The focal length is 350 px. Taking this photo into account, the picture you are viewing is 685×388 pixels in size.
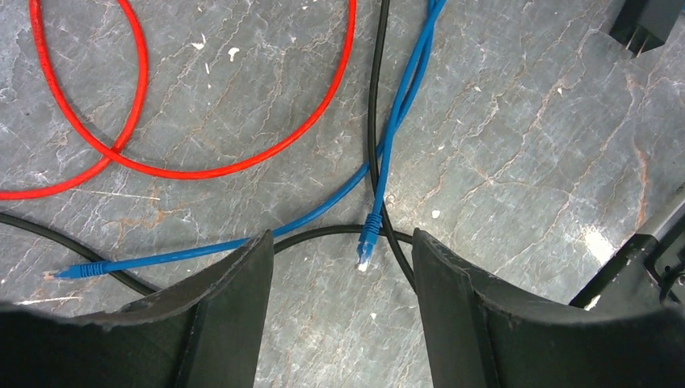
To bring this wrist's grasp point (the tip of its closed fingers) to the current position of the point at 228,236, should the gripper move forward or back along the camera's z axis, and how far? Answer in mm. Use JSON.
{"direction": "forward", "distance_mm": 117}

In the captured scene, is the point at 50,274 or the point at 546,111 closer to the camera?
the point at 50,274

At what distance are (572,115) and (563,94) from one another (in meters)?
0.020

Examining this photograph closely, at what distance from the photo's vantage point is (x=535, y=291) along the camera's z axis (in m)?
0.311

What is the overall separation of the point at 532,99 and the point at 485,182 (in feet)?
0.276

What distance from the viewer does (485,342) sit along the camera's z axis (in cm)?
7.1

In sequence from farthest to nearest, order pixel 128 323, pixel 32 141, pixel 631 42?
pixel 631 42, pixel 32 141, pixel 128 323

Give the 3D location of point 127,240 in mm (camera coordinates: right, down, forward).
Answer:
(-162, 33, 254)

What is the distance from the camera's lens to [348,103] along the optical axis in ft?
0.909

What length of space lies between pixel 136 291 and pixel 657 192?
46.1 centimetres

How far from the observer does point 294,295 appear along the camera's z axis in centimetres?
27.6

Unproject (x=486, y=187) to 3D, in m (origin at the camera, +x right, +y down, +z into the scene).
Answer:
(0.118, -0.007, 0.300)

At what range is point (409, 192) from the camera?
0.288 metres

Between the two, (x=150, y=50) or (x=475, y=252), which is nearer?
(x=150, y=50)

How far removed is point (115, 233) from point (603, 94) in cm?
42.3

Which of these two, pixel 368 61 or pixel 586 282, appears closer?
pixel 368 61

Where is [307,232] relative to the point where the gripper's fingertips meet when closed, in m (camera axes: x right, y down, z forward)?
(-0.029, 0.010, 0.117)

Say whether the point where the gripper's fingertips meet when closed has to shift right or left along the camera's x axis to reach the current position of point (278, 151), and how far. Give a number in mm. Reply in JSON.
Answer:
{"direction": "left", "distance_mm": 49}

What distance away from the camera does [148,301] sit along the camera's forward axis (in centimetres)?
7.8

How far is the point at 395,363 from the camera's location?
29.2cm

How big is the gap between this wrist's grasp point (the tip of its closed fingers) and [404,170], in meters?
0.151

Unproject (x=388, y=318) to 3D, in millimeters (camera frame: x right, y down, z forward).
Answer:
(33, 102, 289)

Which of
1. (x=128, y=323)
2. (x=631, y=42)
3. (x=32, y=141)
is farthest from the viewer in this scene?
(x=631, y=42)

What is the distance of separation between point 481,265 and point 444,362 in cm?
22.0

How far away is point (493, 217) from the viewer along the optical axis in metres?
0.302

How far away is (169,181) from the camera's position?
0.845 ft

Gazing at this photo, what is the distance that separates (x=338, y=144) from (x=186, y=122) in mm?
114
